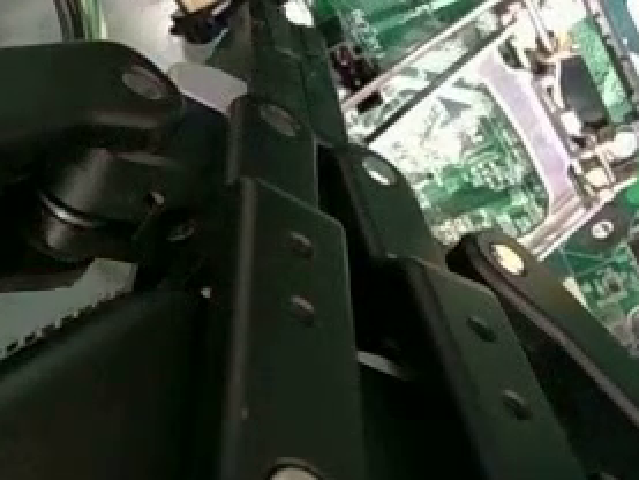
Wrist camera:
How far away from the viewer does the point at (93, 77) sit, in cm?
10.6 centimeters

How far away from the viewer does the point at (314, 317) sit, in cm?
8.6 centimeters

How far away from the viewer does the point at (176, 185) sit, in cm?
11.1 centimeters

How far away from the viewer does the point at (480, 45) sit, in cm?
17.6 centimeters

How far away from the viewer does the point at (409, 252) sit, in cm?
11.6 centimeters

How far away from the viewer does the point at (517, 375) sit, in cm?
9.6 centimeters

